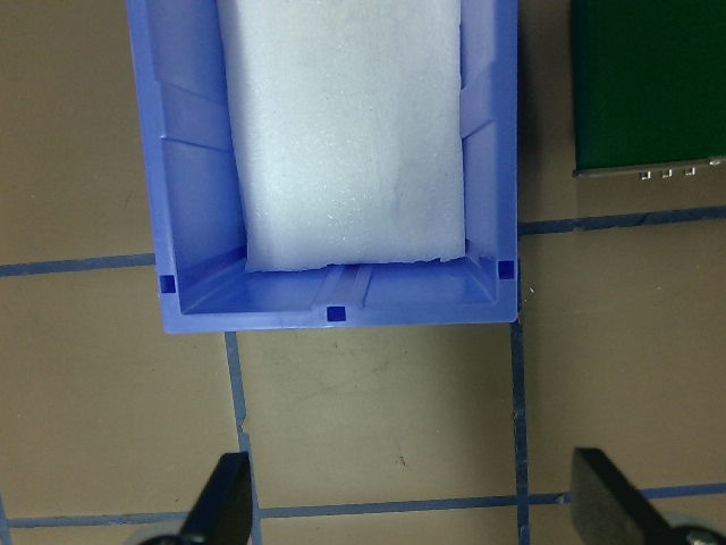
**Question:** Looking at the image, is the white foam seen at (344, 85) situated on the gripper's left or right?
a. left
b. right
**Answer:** a.

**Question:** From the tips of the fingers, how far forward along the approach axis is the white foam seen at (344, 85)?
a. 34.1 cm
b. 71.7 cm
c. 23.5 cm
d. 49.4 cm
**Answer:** c.

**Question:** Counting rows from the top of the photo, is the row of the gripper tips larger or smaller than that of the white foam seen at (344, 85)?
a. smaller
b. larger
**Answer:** b.

